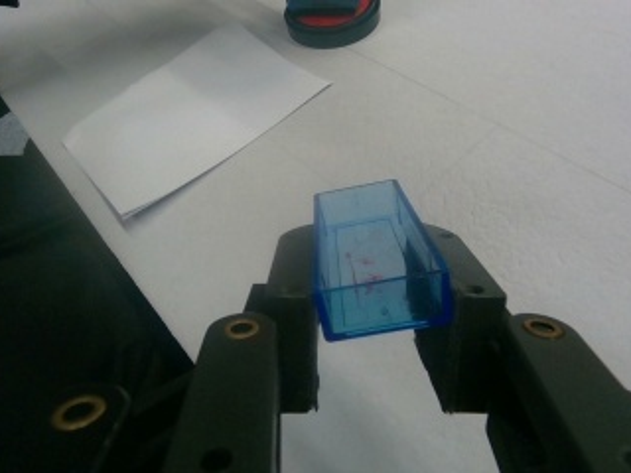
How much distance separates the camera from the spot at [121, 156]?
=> I'd estimate 268 mm.
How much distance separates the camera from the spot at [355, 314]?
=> I'd estimate 78 mm.
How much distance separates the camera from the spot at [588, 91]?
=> I'd estimate 239 mm.
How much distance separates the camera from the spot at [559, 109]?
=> I'd estimate 236 mm.
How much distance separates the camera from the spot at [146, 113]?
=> I'd estimate 287 mm.
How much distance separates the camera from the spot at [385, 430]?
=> I'd estimate 163 mm.
